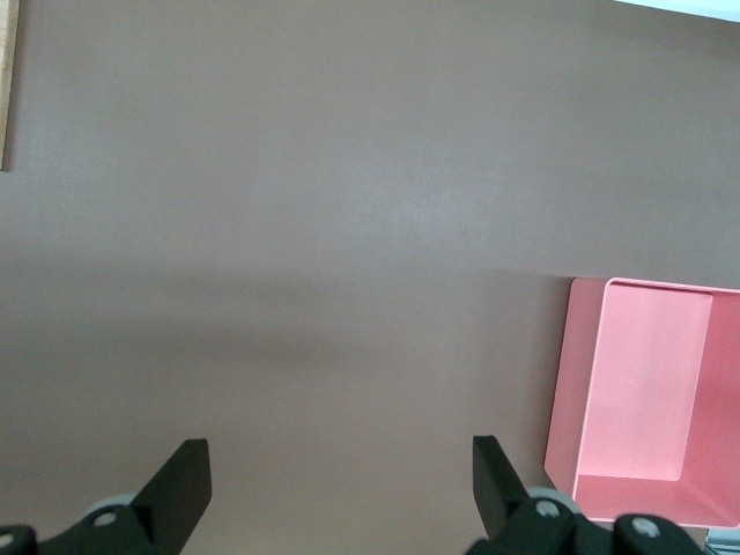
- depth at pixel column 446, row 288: 63.6 centimetres
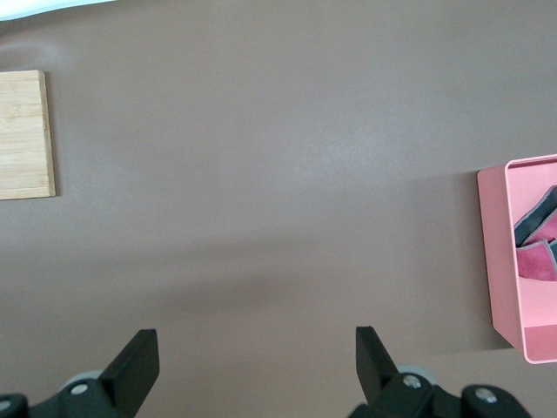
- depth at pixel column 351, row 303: 63.1 centimetres
